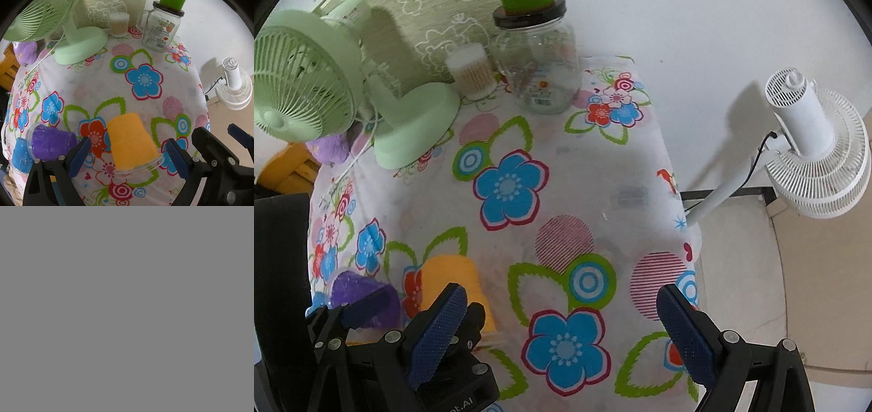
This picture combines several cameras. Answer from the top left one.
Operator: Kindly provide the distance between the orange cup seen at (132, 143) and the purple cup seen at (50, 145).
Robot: 4.8 in
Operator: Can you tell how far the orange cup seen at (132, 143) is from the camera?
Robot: 4.5 in
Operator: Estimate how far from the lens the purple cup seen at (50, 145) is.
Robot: 4.2 in
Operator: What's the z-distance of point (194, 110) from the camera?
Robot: 7.7 in
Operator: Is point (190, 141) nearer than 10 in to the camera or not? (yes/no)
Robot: yes
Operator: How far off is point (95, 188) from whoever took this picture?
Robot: 5.6 in
